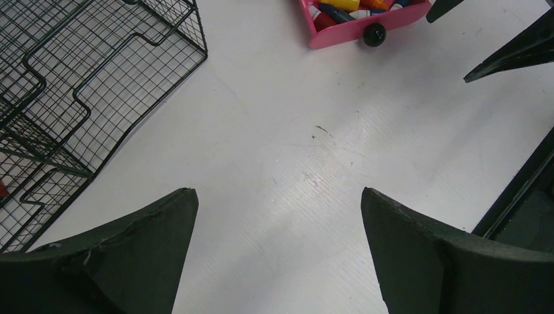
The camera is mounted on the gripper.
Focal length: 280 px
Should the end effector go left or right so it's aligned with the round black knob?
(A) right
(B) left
(A)
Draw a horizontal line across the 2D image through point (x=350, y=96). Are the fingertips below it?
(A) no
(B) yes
(B)
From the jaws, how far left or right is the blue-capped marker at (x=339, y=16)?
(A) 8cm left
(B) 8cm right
(B)
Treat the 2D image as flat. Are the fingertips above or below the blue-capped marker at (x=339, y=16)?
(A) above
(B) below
(B)
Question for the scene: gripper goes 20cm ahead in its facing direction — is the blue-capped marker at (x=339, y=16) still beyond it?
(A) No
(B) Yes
(B)
